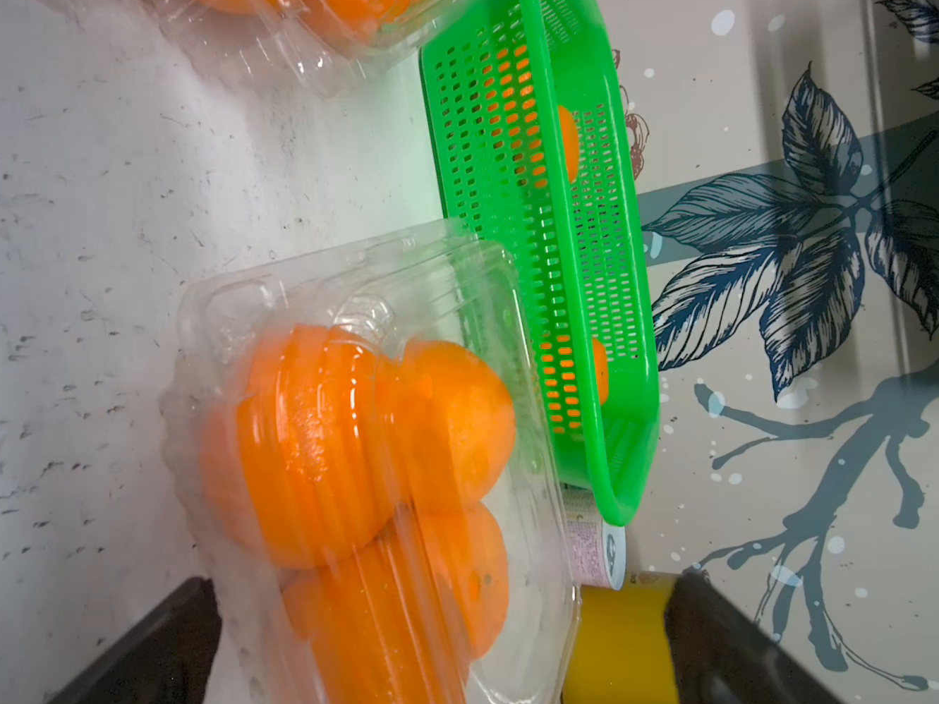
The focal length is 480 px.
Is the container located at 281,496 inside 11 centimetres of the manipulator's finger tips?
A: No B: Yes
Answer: B: Yes
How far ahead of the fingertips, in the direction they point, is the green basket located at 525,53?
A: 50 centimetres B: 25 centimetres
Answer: B: 25 centimetres
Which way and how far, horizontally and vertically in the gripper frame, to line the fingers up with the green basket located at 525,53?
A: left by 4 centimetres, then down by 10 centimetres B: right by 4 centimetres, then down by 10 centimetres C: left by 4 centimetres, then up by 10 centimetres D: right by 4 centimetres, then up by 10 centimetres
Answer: D: right by 4 centimetres, then up by 10 centimetres
